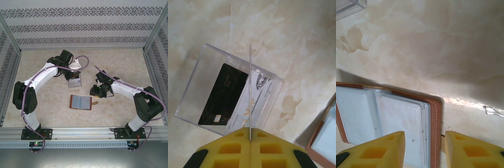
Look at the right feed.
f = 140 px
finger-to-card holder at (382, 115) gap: 8 centimeters.
